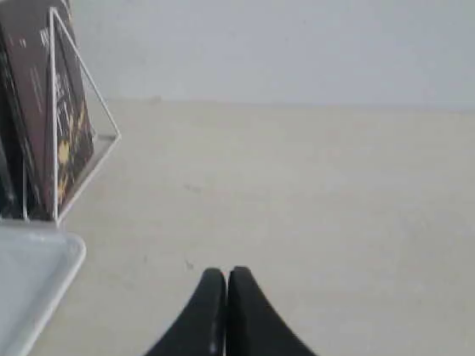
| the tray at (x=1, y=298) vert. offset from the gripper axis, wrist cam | 13.9 centimeters down |
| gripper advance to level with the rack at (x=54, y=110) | 31.4 centimeters |
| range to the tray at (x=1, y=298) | 35.2 centimeters |
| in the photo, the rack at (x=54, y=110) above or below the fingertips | above |
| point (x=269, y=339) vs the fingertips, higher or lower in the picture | lower |
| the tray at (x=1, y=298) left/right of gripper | left |
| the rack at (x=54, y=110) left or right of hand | left |
